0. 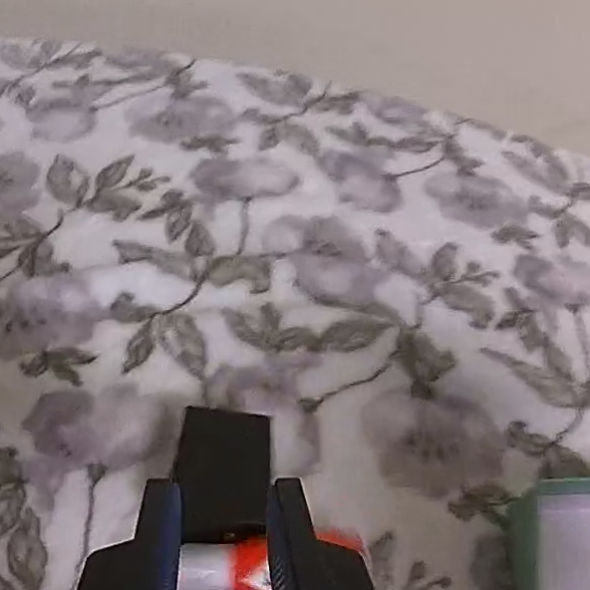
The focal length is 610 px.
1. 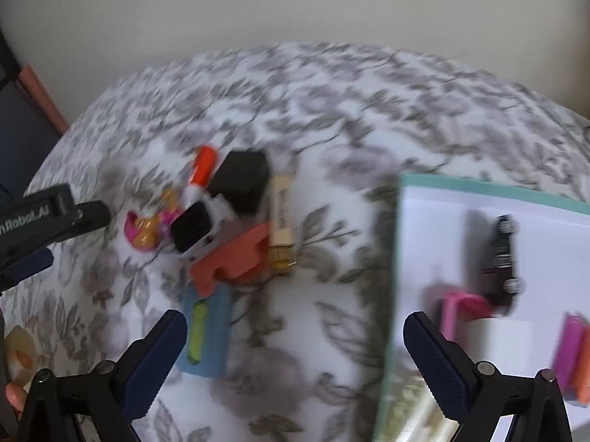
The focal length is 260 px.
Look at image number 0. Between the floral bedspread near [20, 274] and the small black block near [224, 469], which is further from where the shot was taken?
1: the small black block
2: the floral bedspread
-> 2: the floral bedspread
